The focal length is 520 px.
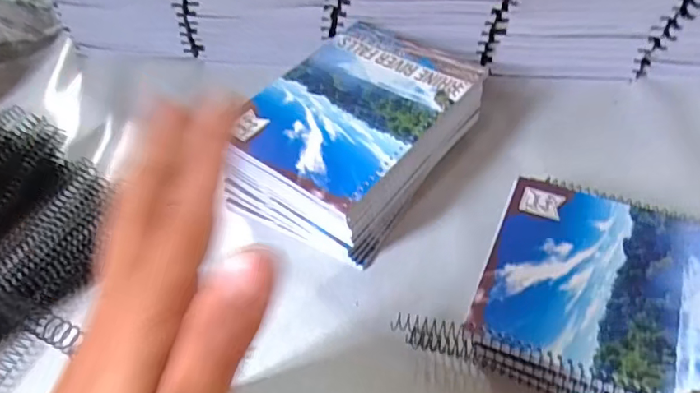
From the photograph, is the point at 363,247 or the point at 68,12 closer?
the point at 363,247

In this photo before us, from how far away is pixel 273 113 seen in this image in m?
0.434

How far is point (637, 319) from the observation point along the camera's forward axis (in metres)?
0.340

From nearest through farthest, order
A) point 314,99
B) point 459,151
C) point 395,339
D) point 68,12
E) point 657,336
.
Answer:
1. point 657,336
2. point 395,339
3. point 314,99
4. point 459,151
5. point 68,12

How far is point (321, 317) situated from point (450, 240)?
0.126 meters

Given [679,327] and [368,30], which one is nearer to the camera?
[679,327]

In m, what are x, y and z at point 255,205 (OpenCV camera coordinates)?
(-0.084, 0.008, 0.459)

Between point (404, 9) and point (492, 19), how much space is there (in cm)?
8.6

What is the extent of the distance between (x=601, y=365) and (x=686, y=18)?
355 mm

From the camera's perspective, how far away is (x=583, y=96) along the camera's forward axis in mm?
530

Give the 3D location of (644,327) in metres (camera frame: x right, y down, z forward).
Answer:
(0.192, 0.086, 0.336)

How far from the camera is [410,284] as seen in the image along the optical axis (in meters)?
0.412

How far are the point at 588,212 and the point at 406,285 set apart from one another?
151 millimetres

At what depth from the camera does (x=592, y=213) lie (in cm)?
39.5

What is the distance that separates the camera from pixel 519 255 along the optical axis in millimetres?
378

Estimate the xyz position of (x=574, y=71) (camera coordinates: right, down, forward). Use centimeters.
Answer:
(23.6, -13.2, 54.3)

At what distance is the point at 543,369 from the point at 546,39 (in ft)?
1.106

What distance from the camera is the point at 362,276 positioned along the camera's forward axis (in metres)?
0.417

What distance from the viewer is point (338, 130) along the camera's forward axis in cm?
41.9

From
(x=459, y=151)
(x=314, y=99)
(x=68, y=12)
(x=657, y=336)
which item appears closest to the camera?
(x=657, y=336)

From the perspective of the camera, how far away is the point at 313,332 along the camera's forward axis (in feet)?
1.274

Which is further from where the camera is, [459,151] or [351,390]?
[459,151]

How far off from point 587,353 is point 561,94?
0.300m
